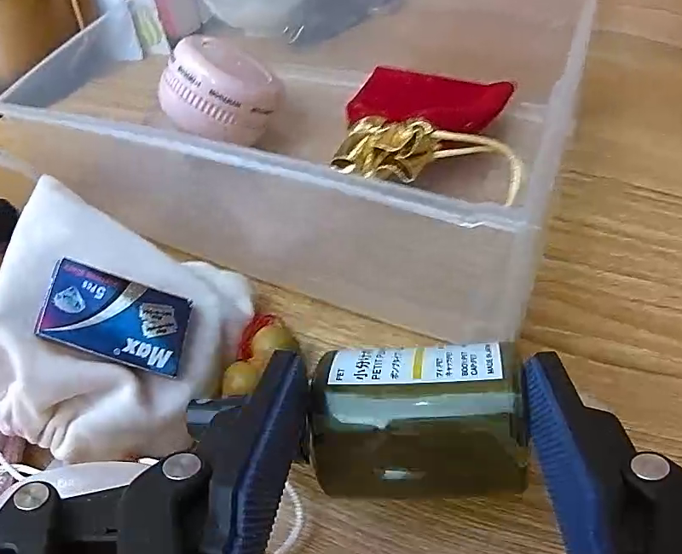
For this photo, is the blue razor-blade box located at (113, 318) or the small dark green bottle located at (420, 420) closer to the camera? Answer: The small dark green bottle
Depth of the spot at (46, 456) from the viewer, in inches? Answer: 7.0 in
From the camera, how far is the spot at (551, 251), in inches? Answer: 8.0 in
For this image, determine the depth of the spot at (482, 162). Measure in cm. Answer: 23.7 cm
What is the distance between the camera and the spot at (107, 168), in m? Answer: 0.198 m
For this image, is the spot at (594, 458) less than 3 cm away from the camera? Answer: Nope
